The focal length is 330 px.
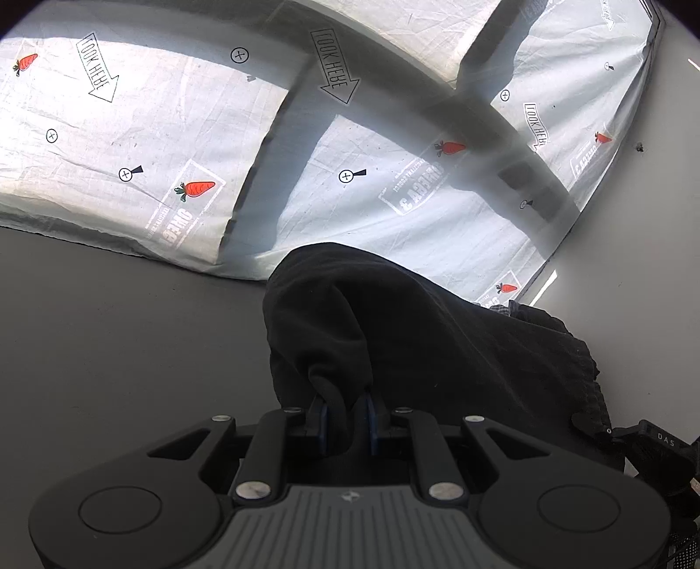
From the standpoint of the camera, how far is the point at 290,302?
14.8 centimetres

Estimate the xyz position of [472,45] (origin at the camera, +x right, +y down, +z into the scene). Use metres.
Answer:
(0.240, -0.535, 0.453)

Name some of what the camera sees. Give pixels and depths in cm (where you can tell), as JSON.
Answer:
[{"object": "grey table", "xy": [109, 350], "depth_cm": 33.4}, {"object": "black garment", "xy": [437, 350]}]

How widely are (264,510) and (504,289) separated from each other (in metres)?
0.963

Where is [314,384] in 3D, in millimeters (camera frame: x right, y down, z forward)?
(-14, 27, 127)

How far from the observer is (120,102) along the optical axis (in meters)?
0.361

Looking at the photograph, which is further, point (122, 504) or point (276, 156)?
point (276, 156)

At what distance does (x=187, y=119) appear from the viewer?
0.426 m

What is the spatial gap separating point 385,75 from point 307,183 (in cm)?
24.9

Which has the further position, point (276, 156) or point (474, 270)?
point (474, 270)

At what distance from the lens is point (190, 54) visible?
13.90 inches

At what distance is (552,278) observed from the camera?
869 millimetres

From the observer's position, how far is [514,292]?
909 millimetres

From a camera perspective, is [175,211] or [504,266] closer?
[175,211]

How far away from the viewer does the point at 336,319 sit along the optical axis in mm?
144

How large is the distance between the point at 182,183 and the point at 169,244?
124 millimetres

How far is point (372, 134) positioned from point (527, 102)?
0.392 m

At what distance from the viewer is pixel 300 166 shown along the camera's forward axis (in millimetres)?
533
